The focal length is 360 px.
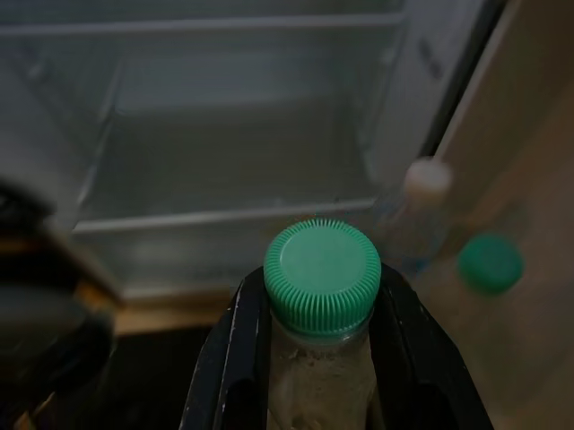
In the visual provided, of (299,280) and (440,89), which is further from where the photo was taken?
(440,89)

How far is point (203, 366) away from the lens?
0.225 ft

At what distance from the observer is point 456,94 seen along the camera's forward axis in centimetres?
30.5

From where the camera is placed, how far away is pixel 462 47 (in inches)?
10.66

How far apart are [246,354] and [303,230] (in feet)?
0.124

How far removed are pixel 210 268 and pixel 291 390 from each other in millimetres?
462

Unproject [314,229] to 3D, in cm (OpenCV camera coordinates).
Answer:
(0.7, 0.5, 9.7)

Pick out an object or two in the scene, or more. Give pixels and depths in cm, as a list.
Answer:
- teal cap (323,277): 8.4 cm

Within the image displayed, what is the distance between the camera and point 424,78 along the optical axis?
0.352m

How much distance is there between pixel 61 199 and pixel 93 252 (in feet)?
0.277

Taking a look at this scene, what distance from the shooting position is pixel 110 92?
0.609m

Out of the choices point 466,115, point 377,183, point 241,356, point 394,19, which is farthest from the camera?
point 377,183

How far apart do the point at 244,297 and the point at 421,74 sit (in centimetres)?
34.4

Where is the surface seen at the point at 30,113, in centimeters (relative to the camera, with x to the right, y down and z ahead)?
(-30.0, -11.4, 42.6)

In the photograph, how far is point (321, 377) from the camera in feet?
0.334

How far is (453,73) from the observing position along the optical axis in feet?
0.960

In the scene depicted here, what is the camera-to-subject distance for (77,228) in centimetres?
47.2

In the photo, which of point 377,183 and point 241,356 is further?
point 377,183
